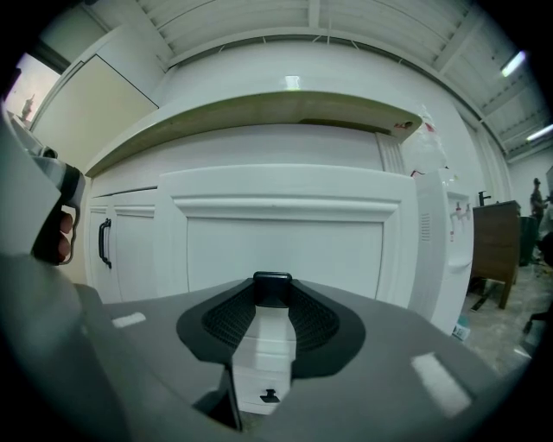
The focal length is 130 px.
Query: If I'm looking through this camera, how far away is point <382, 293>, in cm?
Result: 11.4
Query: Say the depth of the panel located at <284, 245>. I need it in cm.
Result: 12.5
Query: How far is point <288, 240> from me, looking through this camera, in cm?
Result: 12.5
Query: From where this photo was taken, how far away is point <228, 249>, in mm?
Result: 128
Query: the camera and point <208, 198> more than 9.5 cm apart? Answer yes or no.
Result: Yes.
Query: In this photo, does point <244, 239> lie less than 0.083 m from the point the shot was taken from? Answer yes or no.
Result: No.
